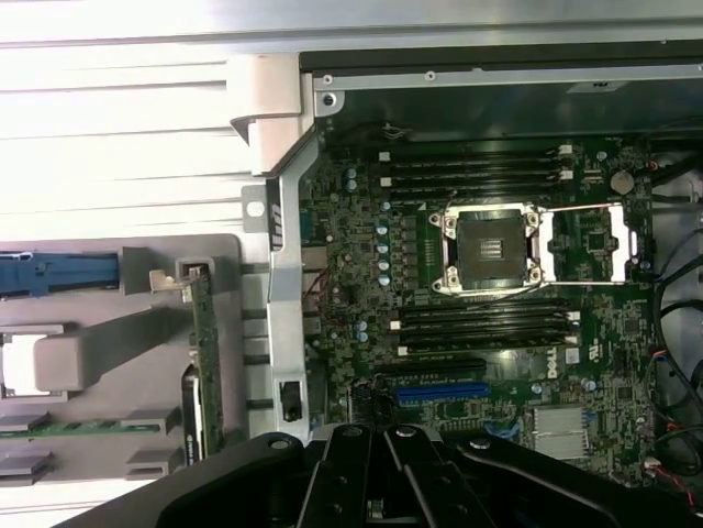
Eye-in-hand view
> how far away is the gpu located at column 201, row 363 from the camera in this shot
29.6 cm
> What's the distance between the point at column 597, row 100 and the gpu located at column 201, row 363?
31.3 cm
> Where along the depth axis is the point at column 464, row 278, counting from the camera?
36.0 cm
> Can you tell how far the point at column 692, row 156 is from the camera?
37.8 cm
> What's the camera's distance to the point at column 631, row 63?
21.0 cm
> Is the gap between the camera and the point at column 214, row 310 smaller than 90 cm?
Yes
